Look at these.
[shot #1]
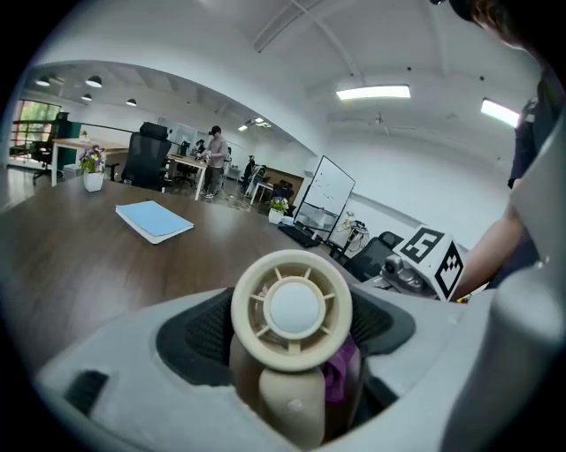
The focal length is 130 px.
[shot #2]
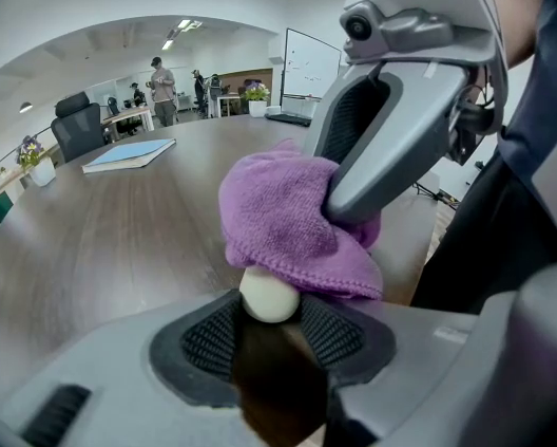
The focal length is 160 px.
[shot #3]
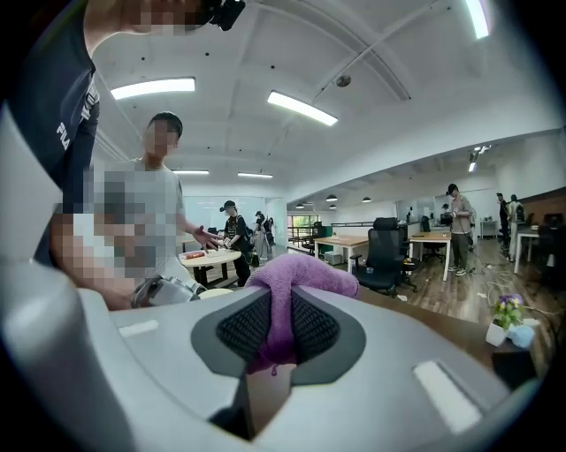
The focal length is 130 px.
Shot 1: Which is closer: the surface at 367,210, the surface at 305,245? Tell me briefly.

The surface at 305,245, by the look of it.

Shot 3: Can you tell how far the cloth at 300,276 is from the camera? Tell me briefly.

Approximately 0.11 meters.

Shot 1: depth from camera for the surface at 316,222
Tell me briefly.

2.90 meters, roughly.

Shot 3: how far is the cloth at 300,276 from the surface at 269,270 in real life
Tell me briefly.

I'd say 0.03 meters.

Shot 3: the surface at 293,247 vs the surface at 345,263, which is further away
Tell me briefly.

The surface at 293,247 is the more distant one.

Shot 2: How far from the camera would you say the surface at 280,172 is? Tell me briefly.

0.09 meters or so.

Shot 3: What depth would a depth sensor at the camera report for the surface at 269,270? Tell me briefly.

It's 0.10 meters away.

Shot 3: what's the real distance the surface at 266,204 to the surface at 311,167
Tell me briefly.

I get 2.39 meters.

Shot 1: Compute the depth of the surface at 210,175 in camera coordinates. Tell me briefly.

Maybe 2.76 meters.

